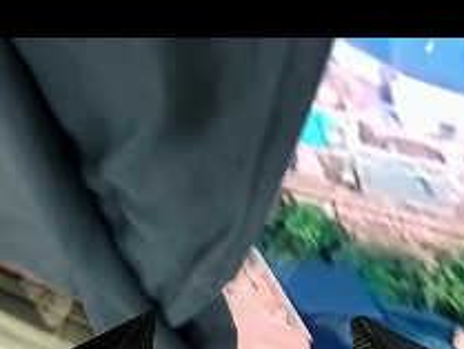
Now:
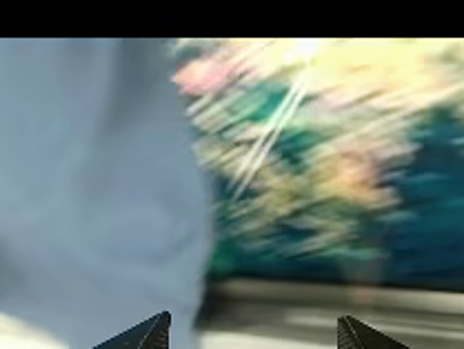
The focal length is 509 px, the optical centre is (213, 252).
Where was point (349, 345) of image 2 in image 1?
on the gripper
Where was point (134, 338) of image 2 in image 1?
on the gripper
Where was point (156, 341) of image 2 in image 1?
on the gripper
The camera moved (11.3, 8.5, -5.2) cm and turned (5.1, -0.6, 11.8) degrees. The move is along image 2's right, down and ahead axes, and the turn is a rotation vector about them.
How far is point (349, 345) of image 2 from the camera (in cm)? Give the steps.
In image 1: it moves with the camera, so can't triangulate
Depth by eye ≈ 15.3 cm
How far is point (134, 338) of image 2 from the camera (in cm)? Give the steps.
In image 1: it moves with the camera, so can't triangulate
Depth by eye ≈ 13.9 cm
